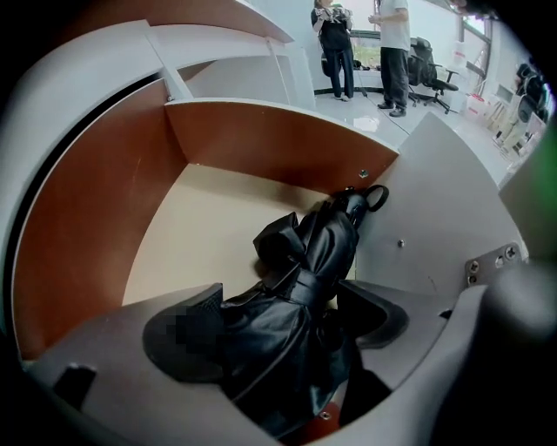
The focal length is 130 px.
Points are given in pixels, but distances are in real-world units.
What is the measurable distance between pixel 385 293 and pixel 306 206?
142 mm

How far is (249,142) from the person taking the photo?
14.9 cm

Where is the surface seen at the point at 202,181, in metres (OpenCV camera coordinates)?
(-0.121, -0.062, 0.175)

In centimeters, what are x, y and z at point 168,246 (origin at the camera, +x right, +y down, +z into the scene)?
(-14.5, 3.1, 13.5)

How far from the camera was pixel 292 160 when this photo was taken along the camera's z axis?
0.163m

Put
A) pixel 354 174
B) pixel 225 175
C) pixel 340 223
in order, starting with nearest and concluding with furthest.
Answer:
pixel 340 223
pixel 354 174
pixel 225 175

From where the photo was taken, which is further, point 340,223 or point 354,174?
point 354,174

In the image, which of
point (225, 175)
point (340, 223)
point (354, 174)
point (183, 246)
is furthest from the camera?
point (225, 175)

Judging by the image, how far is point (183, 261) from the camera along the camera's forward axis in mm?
133

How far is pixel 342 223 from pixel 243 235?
11.2cm

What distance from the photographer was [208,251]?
143 millimetres

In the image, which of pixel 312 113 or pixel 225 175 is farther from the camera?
pixel 225 175

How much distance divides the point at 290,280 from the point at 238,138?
170 millimetres

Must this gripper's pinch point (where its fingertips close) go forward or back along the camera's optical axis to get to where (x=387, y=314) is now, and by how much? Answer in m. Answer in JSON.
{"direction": "back", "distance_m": 0.065}

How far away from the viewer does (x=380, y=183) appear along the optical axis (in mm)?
146

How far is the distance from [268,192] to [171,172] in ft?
0.499

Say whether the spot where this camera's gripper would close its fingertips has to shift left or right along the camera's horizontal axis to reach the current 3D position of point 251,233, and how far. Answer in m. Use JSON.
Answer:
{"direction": "left", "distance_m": 0.047}

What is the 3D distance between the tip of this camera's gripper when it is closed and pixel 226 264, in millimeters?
79

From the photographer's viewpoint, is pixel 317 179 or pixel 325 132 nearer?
pixel 325 132

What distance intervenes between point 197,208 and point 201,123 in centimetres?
11.3

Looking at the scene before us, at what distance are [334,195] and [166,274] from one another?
10.11 inches

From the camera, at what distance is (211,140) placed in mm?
150

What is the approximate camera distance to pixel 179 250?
0.448 ft

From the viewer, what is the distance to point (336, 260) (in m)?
0.103

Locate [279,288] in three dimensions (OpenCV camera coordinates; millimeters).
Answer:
(-2, 49, 93)

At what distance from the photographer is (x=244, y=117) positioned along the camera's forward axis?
0.400ft

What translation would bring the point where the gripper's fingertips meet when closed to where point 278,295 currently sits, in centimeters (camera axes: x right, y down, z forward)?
(-1.2, 0.1, -2.0)
